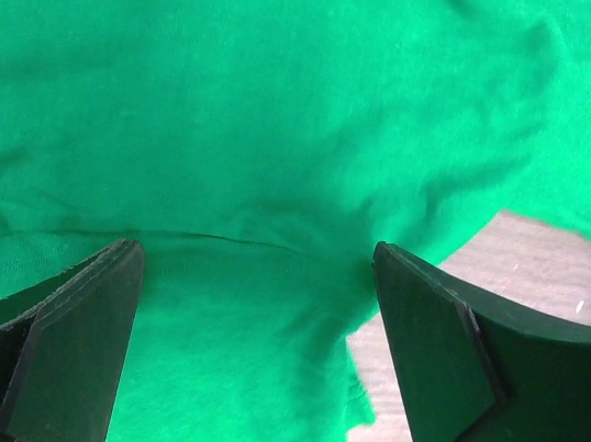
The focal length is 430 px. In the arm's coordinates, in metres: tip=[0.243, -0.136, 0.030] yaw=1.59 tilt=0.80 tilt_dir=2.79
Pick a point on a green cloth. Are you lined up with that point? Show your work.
Green cloth: pixel (259, 106)
Going straight down, the gripper lands at: (241, 242)
Offset right in the image ≈ 0.008 m
Offset up in the image ≈ 0.052 m
Image right, in the arm's axes = (cos(yaw), sin(yaw)) = (cos(1.59), sin(1.59)) = (-0.019, 1.000)
Image up, in the arm's axes = (-sin(yaw), cos(yaw)) = (-1.000, -0.019)
Move = offset right · image right + offset up · image up = 0.008 · (-0.019, 1.000) + 0.052 · (-1.000, -0.019) = (-0.052, 0.007) m
New position = tip + move = (0.243, -0.136) + (-0.052, 0.007) = (0.191, -0.129) m
Length of the move = √((-0.052)² + 0.007²) = 0.052 m
Lined up (within 0.02 m)? 0.052 ≥ 0.02, so no
